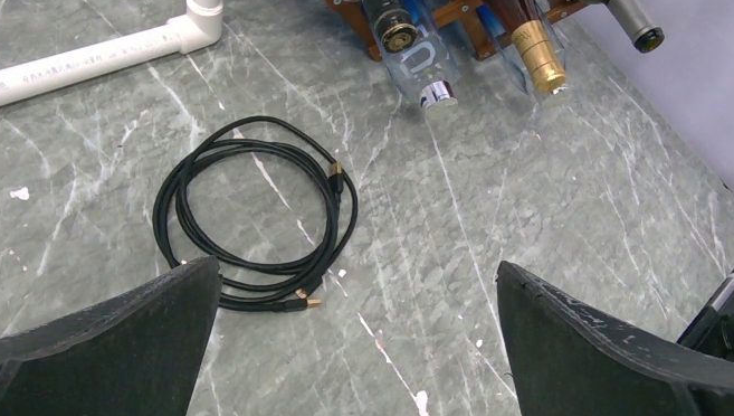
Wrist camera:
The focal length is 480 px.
**Estimate the true distance between the spot at pixel [673, 239] and the spot at pixel [591, 58].**
Roughly 30.4 centimeters

**Find the distance between the spot at pixel [257, 12] and the camera.**
Roughly 54.4 centimeters

**Guess how far the spot at pixel [673, 239] is from the lens.**
Roughly 59.9 centimeters

**Work out how far the spot at pixel [209, 398] is from the camera's viewpoint.**
Roughly 34.9 centimeters

**Camera-to-spot at pixel [268, 102] range?**
Roughly 49.2 centimeters

**What's the as-the-crow-flies distance from the spot at pixel [468, 124] to the spot at pixel [257, 12]?**
Roughly 27.3 centimeters

**Tell me the distance from the camera to the spot at pixel [591, 58].**
Roughly 73.3 centimeters

**How far off is the spot at pixel [468, 124] from whoever took this picture?**
Roughly 57.2 centimeters

